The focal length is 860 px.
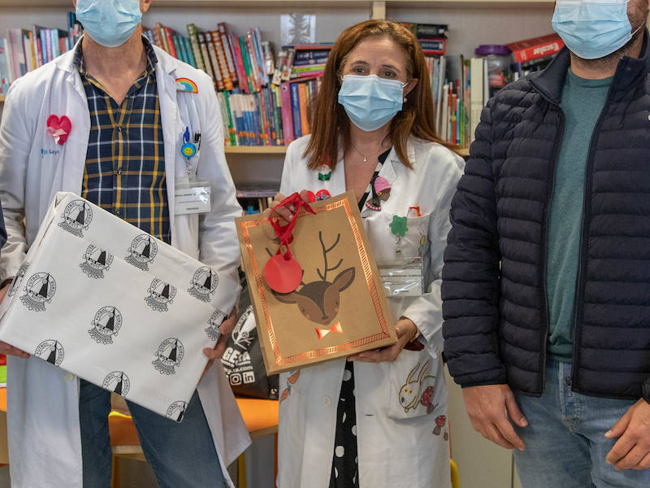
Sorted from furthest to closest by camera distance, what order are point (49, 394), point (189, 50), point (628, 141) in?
point (189, 50) → point (49, 394) → point (628, 141)

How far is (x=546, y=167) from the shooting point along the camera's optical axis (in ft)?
5.71

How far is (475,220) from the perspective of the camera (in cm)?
189

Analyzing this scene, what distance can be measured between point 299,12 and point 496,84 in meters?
0.88

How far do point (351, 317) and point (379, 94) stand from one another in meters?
0.57

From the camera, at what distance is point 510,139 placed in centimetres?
184

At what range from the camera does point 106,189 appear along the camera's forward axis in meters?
2.06

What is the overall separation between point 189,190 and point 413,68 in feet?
2.15

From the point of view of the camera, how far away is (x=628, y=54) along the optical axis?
5.83 feet

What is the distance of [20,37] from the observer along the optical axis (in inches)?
135

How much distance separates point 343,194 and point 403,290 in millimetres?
292

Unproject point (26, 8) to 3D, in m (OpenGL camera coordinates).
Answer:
(-1.30, 1.03, -3.60)

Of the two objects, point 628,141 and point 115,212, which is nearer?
point 628,141

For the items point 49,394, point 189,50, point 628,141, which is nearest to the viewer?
point 628,141

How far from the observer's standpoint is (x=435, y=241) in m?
2.19

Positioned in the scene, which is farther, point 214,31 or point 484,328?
point 214,31

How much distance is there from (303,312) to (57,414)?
653mm

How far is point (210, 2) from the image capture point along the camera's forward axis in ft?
11.3

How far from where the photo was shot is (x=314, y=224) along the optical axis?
2.02 meters

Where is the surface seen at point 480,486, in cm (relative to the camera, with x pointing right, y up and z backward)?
(60, -94, -347)

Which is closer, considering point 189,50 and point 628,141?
point 628,141

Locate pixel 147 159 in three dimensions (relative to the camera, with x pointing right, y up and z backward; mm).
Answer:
(-441, 209, -2097)

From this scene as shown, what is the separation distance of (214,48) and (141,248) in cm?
175
